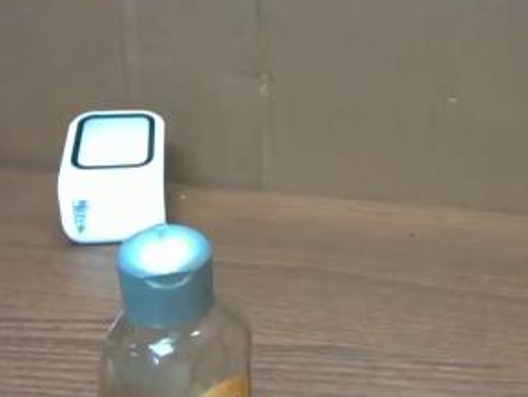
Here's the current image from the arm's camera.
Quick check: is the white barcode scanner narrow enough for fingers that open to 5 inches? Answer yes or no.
Yes.
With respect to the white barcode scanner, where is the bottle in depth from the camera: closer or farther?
closer
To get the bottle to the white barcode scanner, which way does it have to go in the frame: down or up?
up
